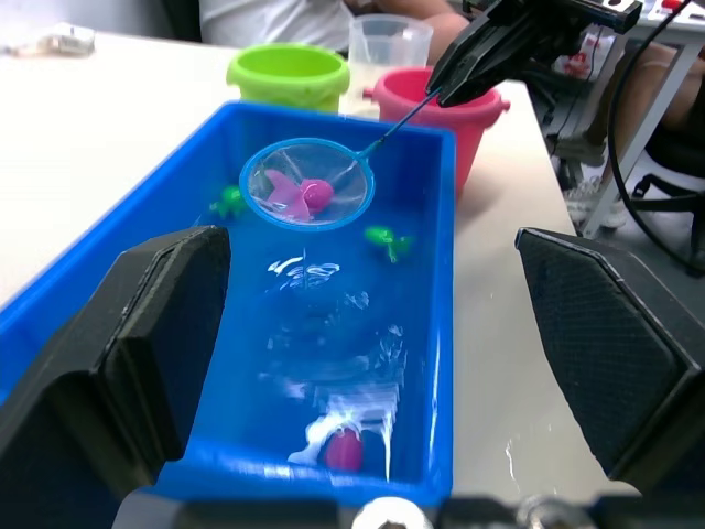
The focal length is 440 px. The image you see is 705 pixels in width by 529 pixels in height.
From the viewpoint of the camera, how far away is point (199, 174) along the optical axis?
30.2 centimetres

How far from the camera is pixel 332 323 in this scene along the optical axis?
25.4cm

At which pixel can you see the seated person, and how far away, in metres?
(321,20), 0.868 metres

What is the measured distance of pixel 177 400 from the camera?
6.7 cm

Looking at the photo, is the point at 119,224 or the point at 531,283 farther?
the point at 119,224

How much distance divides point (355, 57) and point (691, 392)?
49.9 cm

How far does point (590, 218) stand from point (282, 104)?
1.291 m

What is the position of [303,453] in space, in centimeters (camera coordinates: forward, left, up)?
(19.8, 2.2, -8.7)

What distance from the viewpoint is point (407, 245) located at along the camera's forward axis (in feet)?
1.015

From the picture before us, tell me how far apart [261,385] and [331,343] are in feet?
0.146

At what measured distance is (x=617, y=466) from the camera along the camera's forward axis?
0.066 meters

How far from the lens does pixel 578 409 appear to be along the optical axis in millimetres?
75

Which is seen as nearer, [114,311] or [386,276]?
[114,311]

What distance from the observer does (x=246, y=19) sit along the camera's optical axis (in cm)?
85.2

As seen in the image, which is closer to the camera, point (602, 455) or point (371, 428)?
point (602, 455)

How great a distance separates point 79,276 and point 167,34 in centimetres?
93.3

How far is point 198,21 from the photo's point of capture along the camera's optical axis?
901 mm

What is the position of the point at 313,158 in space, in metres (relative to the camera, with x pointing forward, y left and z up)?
(0.241, 0.021, 0.059)
